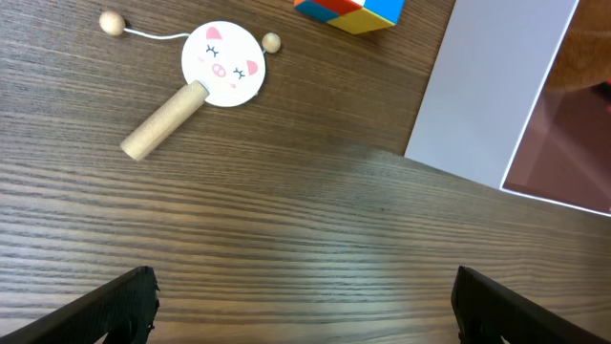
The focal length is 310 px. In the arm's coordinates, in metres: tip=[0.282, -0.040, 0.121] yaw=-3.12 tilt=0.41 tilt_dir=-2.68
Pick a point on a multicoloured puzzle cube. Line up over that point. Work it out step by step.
Multicoloured puzzle cube: pixel (359, 15)
Spot straight below the gripper: (233, 169)
Gap right in the picture ≈ 0.074 m
Gap up in the picture ≈ 0.097 m
Picture right, in the arm's axes = (cos(yaw), sin(yaw)) = (cos(-3.12), sin(-3.12)) = (-1.000, -0.022)
Picture up, in the arm's axes = (-sin(yaw), cos(yaw)) = (0.022, -1.000)
Move = gap right × picture right + gap up × picture up = 0.074 × (-1.000, -0.022) + 0.097 × (0.022, -1.000) = (-0.072, -0.099) m
Target = tip + move = (0.282, -0.040) + (-0.072, -0.099) = (0.210, -0.139) m
Distance to move = √((-0.072)² + (-0.099)²) = 0.122 m
Lined up before the move (within 0.02 m)? 0.122 ≥ 0.02, so no
